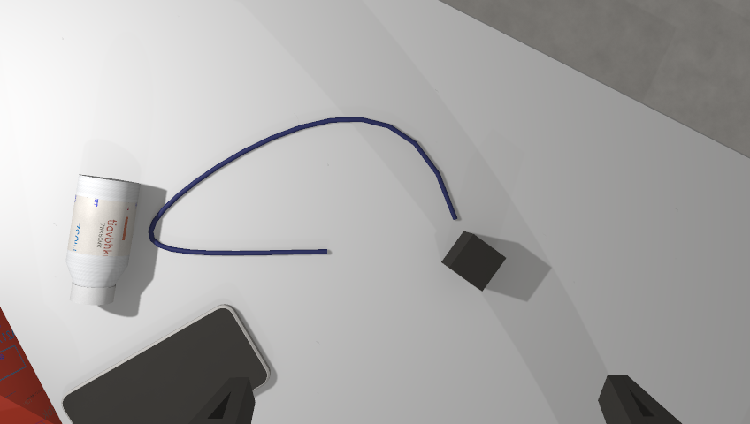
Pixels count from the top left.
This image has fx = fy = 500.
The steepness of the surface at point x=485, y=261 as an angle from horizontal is 0°.
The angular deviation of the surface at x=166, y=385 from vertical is 90°.
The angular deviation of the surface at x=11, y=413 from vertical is 50°.
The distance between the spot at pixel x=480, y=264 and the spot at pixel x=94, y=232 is 29.2 centimeters.
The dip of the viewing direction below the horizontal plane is 86°.
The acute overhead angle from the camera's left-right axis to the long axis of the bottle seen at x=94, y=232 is 81°.
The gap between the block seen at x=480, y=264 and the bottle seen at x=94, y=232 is 24.9 centimeters.
